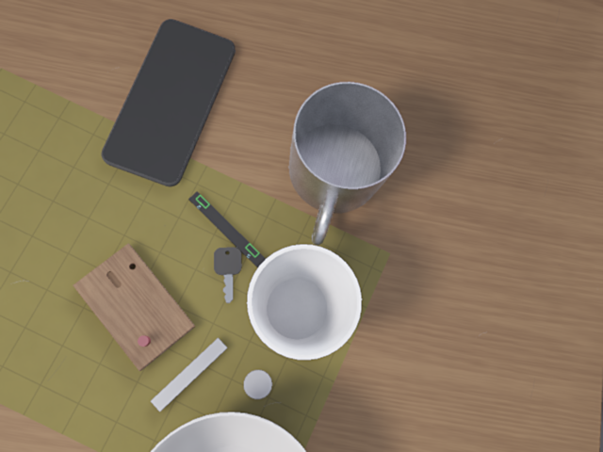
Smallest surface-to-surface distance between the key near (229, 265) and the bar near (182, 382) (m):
0.032
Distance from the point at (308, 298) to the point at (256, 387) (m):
0.090
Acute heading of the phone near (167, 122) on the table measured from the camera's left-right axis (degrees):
70
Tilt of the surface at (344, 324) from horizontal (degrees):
81
